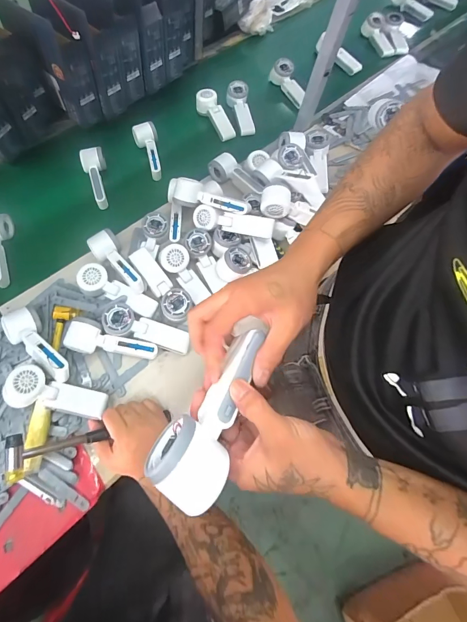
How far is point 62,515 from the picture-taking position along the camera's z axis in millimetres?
576

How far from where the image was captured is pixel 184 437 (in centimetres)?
31.4

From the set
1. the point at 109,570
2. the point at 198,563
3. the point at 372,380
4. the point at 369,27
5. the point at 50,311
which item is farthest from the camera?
the point at 369,27

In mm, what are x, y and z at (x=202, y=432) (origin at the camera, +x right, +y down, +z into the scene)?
(-34, 100, 334)

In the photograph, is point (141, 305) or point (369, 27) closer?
point (141, 305)

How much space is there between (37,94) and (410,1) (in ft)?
4.62

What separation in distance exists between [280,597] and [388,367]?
33.1 cm

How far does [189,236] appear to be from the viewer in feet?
2.19

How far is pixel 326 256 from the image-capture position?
373 millimetres

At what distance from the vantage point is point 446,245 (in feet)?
0.94

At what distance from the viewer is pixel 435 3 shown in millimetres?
1174

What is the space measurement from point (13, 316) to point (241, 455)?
0.49m

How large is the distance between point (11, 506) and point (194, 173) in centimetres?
80.1

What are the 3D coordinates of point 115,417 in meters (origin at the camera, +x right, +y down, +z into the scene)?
(-0.192, 0.152, 0.550)

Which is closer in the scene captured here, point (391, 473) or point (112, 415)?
point (391, 473)

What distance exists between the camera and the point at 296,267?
1.192ft

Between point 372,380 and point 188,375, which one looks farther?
point 188,375

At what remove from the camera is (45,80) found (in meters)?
0.68

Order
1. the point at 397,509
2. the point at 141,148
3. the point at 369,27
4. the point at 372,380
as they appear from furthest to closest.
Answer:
1. the point at 369,27
2. the point at 141,148
3. the point at 372,380
4. the point at 397,509

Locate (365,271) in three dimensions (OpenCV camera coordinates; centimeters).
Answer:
(15.4, -5.9, 43.4)

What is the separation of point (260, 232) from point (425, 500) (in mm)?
461

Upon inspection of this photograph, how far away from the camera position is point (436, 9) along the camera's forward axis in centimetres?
117.3

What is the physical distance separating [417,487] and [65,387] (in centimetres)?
49.6
